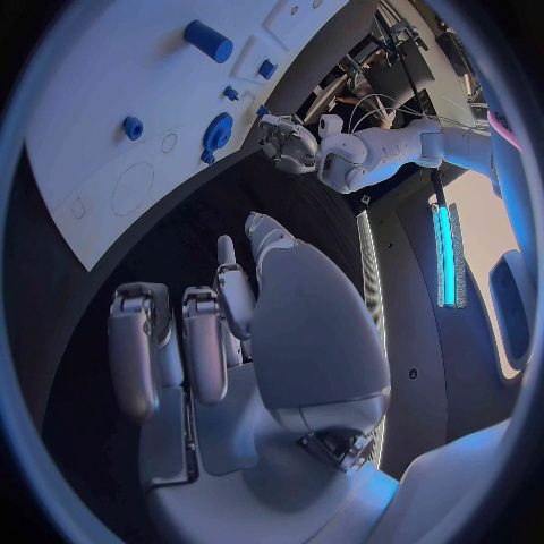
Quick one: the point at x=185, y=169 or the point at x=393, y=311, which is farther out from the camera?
point at x=393, y=311
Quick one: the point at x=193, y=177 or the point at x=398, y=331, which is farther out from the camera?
point at x=398, y=331
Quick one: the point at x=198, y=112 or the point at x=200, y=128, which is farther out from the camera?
point at x=200, y=128
